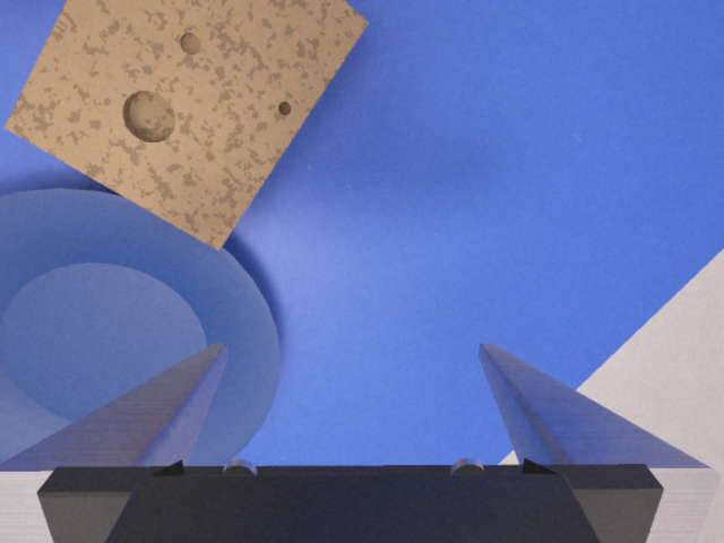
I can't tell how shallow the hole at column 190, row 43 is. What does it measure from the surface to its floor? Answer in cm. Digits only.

0.3

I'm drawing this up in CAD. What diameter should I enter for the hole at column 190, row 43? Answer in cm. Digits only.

0.6

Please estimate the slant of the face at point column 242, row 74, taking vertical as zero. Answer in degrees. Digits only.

90

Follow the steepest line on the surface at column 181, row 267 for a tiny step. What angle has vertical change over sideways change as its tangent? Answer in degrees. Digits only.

20

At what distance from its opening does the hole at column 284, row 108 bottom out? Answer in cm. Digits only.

0.5

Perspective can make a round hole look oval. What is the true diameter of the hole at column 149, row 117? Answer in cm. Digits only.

1.6

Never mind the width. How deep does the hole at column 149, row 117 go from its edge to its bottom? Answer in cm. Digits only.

0.8

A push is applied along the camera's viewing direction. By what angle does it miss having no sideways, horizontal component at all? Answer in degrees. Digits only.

24

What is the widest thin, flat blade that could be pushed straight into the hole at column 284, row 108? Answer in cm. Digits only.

0.4

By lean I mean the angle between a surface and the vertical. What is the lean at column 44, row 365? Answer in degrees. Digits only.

90

